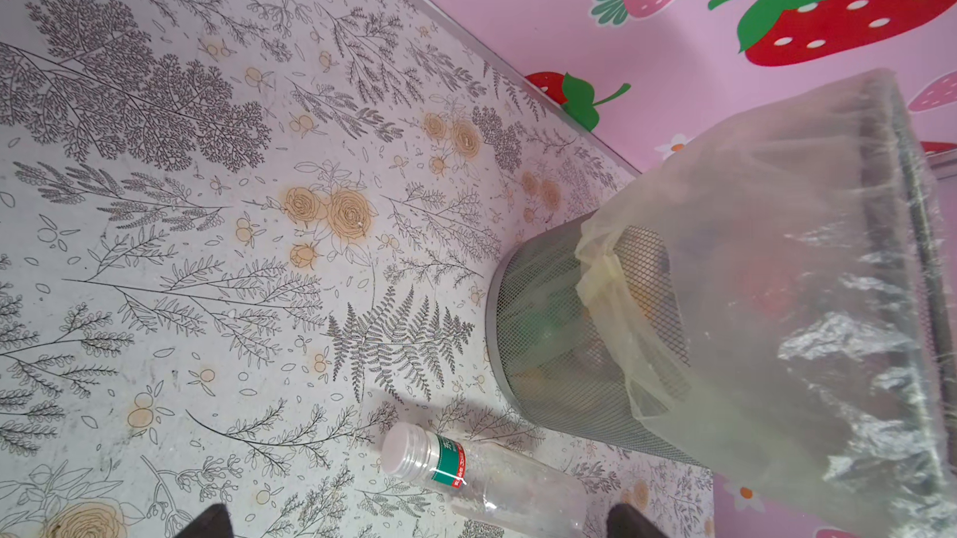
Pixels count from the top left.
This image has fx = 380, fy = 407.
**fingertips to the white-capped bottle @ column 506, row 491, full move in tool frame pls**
Right: 2.6 in, down: 7.2 in, forward: 5.9 in

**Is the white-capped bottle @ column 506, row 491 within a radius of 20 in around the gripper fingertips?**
Yes

